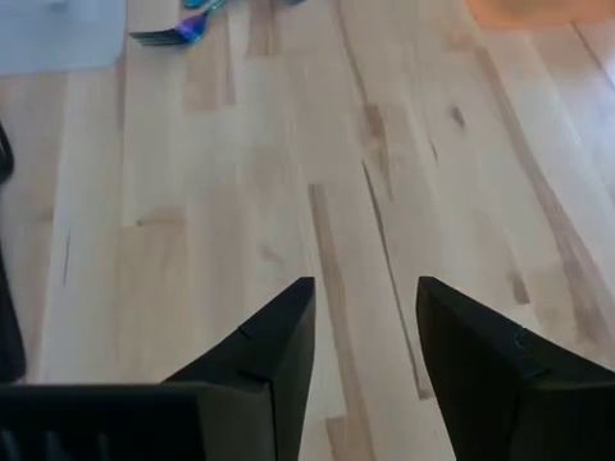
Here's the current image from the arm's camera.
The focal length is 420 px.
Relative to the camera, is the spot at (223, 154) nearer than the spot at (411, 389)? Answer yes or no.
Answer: No
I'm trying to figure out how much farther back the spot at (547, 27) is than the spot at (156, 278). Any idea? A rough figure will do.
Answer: 8 centimeters
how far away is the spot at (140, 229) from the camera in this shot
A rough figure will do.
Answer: 29 centimeters
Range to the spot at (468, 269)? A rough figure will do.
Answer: 27 centimeters
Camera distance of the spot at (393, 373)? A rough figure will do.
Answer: 25 centimeters
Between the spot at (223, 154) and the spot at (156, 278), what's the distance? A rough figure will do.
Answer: 10 centimeters
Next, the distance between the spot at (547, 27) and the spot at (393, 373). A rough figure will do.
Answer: 34 centimeters
